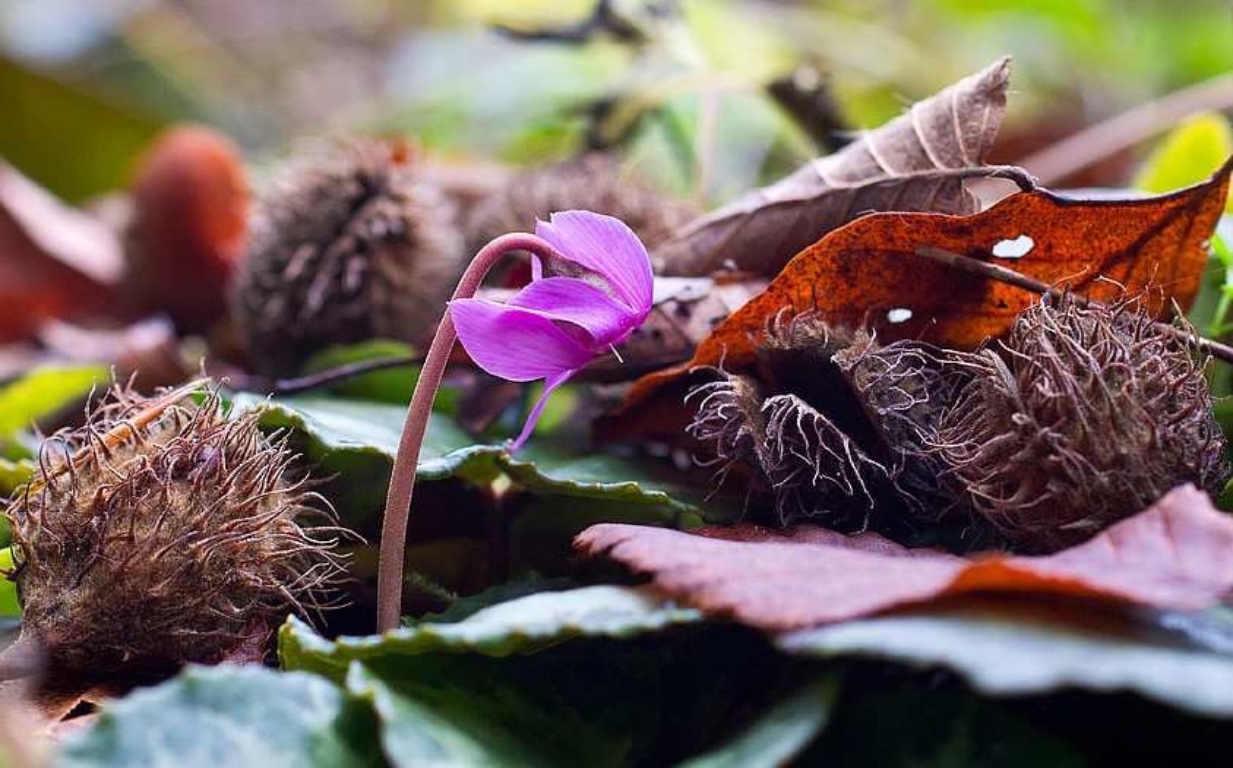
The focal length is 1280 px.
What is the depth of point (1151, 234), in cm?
9.4
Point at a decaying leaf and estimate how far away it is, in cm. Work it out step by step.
Position in the image: (856, 182)
Edge pixels: (663, 272), (1005, 106)
Apparent size = √((1005 - 663)² + (272 - 106)²) = 380 px
Real size ≈ 3.0 cm
Depth = focal length · real size / apparent size = 1280 · 3.0 / 380 = 10.1 cm
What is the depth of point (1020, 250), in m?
0.09
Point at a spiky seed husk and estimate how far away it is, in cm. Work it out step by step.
Position in the image: (831, 424)
Edge pixels: (702, 386), (954, 492)
Apparent size = √((954 - 702)² + (492 - 386)²) = 273 px
Real size ≈ 1.9 cm
Depth = focal length · real size / apparent size = 1280 · 1.9 / 273 = 8.9 cm
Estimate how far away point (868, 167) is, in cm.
10.3
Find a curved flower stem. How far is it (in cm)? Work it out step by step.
Position in the image: (421, 423)
Edge pixels: (378, 631), (500, 236)
Apparent size = √((500 - 378)² + (631 - 236)²) = 413 px
Real size ≈ 2.7 cm
Depth = focal length · real size / apparent size = 1280 · 2.7 / 413 = 8.4 cm
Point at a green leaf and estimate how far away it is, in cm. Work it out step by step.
Position in the image: (480, 458)
Edge pixels: (234, 401), (730, 511)
Apparent size = √((730 - 234)² + (511 - 401)²) = 508 px
Real size ≈ 3.9 cm
Depth = focal length · real size / apparent size = 1280 · 3.9 / 508 = 9.8 cm
